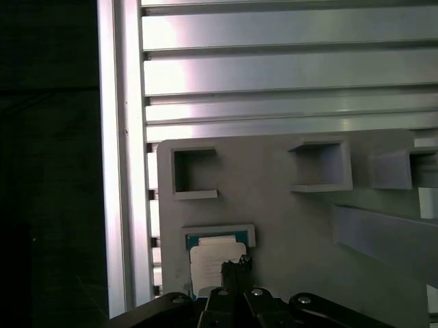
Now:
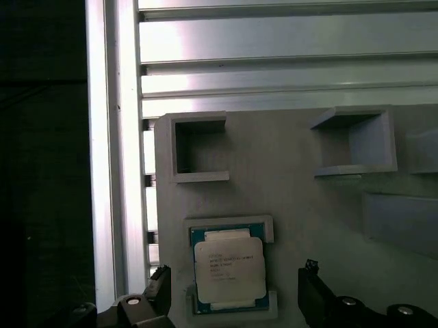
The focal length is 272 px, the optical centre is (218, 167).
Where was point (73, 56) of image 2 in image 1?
[77, 64]
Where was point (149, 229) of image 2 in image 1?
[152, 235]
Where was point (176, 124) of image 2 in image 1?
[175, 152]
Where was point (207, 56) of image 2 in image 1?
[201, 89]
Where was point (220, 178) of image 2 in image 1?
[210, 196]
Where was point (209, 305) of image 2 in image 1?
[202, 298]
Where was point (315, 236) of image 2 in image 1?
[291, 241]
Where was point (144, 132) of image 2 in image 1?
[148, 154]
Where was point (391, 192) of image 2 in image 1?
[356, 204]
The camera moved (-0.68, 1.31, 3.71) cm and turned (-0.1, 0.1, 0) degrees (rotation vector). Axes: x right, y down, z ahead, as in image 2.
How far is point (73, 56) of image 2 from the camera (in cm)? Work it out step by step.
Match in image 1: (77, 64)
Lens distortion: small
With the camera's turn undone = (77, 64) rotated by (0.1, -0.1, 0) degrees = (76, 63)
Disparity in y = 63 - 56 = 7 px, too small to triangulate
Estimated depth ≈ 103.7 cm
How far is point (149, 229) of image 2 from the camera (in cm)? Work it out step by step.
Match in image 1: (152, 235)
Lens distortion: small
With the camera's turn undone = (152, 235) rotated by (0.1, -0.1, 0) degrees = (152, 235)
Disparity in y = 235 - 229 = 6 px, too small to triangulate
Estimated depth ≈ 19.0 cm
